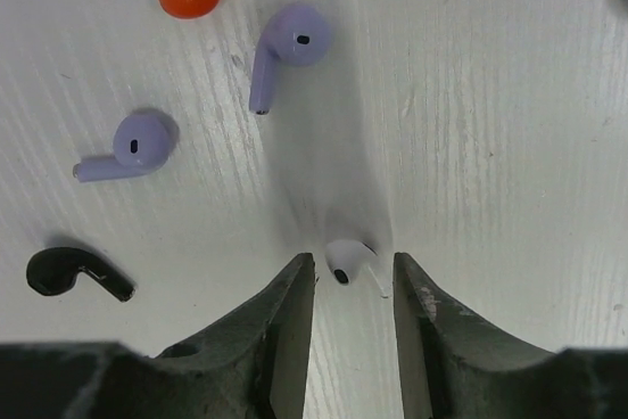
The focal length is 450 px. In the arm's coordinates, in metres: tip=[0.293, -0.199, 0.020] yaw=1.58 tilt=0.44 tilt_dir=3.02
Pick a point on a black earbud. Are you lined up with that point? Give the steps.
Black earbud: pixel (54, 268)
Going straight down, the gripper lands at: (350, 254)
Error right in the image ≈ -0.097 m
Error up in the image ≈ 0.002 m
Image right, in the arm's axes = (cos(yaw), sin(yaw)) = (cos(1.58), sin(1.58)) = (-0.009, 1.000)
Image up, in the arm's axes = (-sin(yaw), cos(yaw)) = (-1.000, -0.009)
Move = error right × image right + error up × image up = -0.097 × (-0.009, 1.000) + 0.002 × (-1.000, -0.009) = (-0.001, -0.097) m
Target = tip + move = (0.293, -0.199) + (-0.001, -0.097) = (0.292, -0.296) m
Distance to move = √((-0.001)² + (-0.097)²) = 0.097 m
Lined up (within 0.02 m)? 0.097 ≥ 0.02, so no
